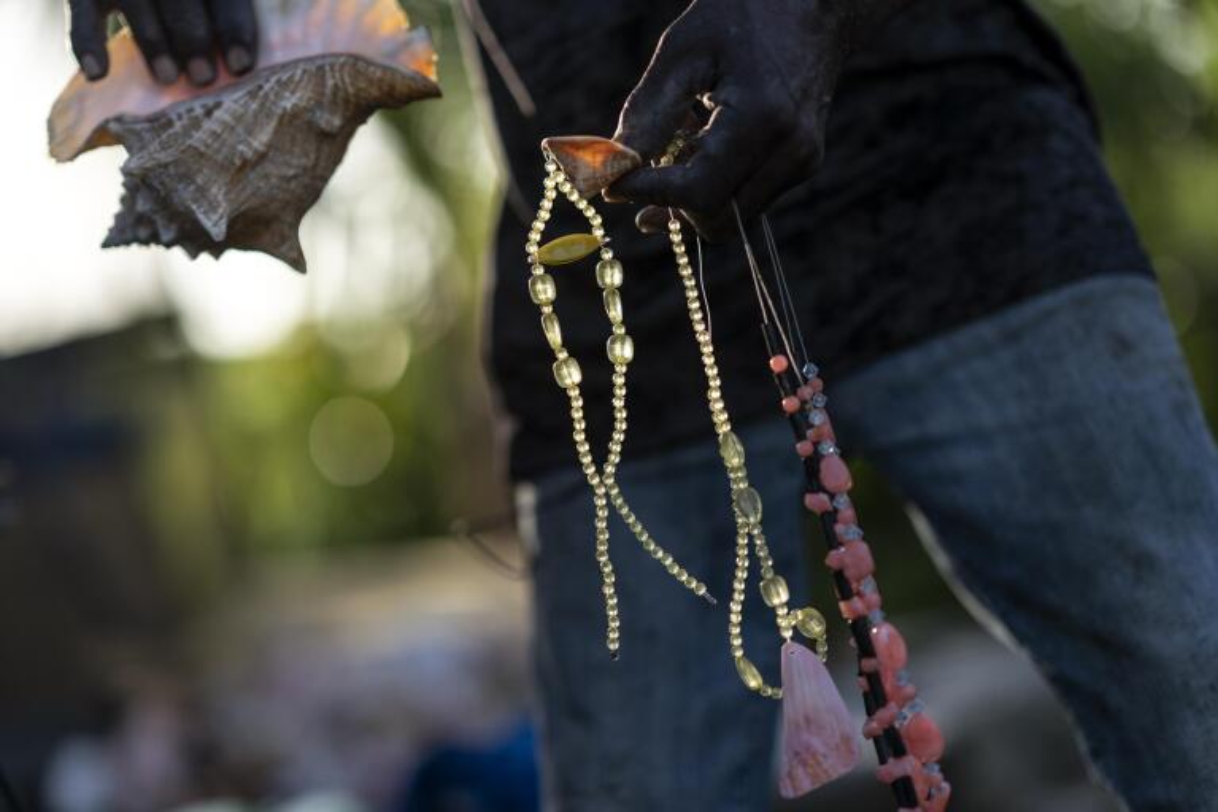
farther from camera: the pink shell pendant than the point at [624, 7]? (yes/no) no
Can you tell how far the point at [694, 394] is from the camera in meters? 1.30 m
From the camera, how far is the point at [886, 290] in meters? 1.26 m
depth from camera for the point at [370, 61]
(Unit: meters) 1.15 m
